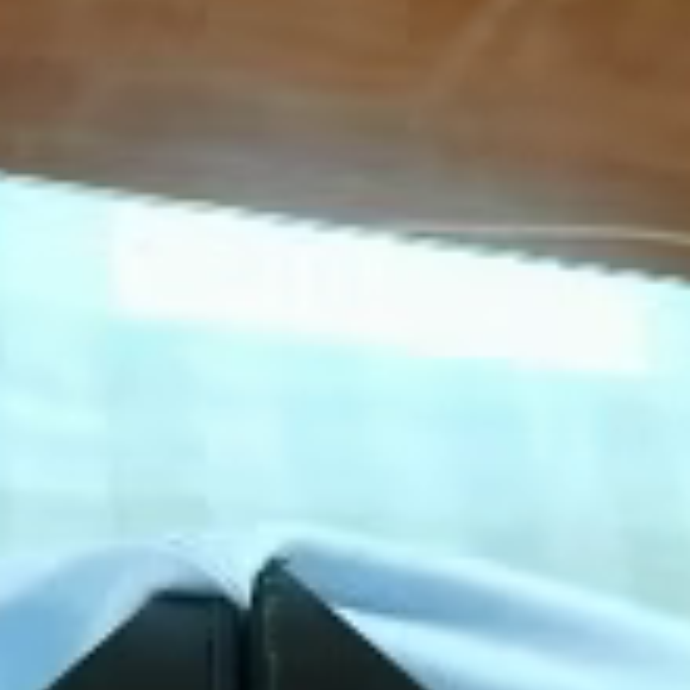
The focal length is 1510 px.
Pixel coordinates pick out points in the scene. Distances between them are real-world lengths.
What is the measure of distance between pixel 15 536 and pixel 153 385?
88mm

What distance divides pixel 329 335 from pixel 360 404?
0.033 metres

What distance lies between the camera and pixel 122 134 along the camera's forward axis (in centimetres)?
62.9

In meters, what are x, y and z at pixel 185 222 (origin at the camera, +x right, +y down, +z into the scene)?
(-0.066, -0.051, 0.624)

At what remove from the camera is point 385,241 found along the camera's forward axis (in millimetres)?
672

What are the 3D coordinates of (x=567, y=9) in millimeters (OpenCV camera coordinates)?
(118, -179, 817)

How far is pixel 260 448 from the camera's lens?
0.585 metres

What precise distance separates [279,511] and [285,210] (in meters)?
0.144

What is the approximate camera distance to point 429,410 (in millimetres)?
634

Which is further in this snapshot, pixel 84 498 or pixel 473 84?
pixel 473 84

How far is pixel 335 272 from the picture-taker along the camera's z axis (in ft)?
2.129

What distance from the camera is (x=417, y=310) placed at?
65.9cm

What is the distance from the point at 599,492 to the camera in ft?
2.158

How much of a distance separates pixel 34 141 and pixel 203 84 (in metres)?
0.093

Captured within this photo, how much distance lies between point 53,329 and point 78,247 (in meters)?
0.042

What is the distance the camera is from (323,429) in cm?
60.3

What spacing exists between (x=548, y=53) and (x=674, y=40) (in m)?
0.096

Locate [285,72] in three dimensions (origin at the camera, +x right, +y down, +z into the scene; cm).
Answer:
(-2.7, -12.5, 69.3)

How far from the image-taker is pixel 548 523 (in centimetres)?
63.5
